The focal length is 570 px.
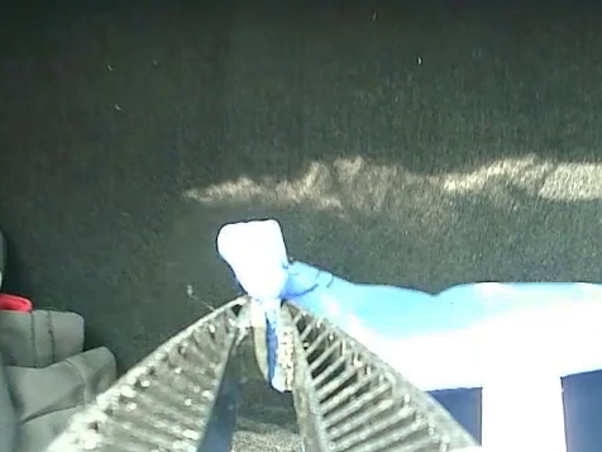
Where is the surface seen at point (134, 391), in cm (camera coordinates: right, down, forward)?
(-2.7, 2.7, 9.5)

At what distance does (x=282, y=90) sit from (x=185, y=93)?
43mm

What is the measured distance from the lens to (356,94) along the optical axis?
246 mm

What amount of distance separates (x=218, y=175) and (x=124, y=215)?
0.146 ft

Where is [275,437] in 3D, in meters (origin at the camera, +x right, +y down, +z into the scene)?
(-0.010, 0.086, 0.237)

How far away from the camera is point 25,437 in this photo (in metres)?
0.222

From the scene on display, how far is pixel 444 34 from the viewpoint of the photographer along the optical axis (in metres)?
0.244

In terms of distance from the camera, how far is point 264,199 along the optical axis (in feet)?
0.808

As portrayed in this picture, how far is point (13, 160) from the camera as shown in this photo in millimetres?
260

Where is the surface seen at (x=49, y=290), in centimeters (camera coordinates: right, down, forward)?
(-10.8, 2.8, 25.3)

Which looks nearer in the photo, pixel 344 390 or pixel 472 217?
pixel 344 390

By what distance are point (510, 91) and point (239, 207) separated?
0.408ft

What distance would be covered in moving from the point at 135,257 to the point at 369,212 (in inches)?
4.03

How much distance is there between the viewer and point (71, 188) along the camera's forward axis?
10.08 inches

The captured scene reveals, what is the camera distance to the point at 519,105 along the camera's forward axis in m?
0.238

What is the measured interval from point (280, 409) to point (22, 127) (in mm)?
168

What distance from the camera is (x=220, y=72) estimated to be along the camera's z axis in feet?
0.830

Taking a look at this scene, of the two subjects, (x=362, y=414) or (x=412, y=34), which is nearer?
(x=362, y=414)

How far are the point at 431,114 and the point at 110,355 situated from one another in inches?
6.68

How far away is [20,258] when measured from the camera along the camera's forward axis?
10.07 inches

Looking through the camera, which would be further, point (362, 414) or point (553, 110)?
point (553, 110)
